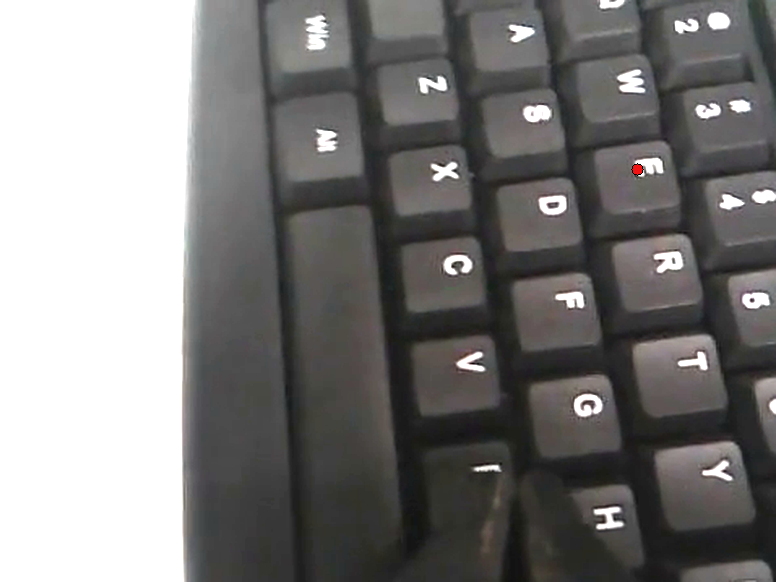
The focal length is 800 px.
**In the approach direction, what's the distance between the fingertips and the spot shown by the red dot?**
5.1 centimeters

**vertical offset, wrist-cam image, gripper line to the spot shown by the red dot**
up 5.2 centimeters

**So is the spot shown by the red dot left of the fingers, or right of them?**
right

